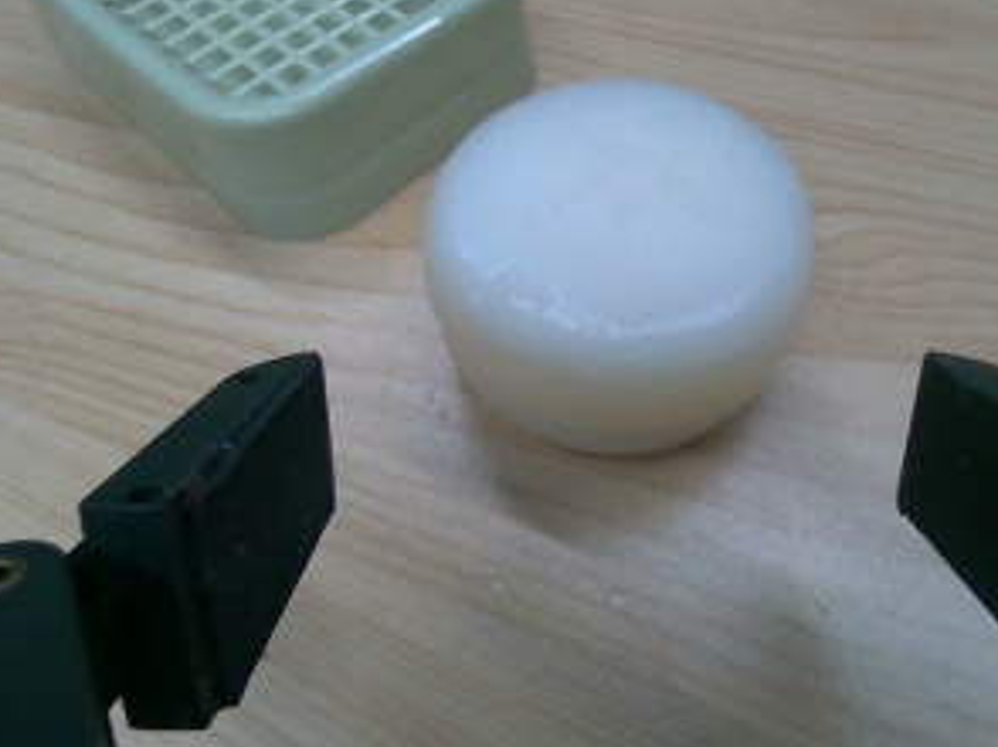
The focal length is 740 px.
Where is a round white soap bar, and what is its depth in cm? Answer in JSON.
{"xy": [619, 263], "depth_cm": 11.1}
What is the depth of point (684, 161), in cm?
12.0
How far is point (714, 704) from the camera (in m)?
0.11
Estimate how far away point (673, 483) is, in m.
0.13
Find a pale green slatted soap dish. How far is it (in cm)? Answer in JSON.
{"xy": [290, 62], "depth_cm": 17.3}
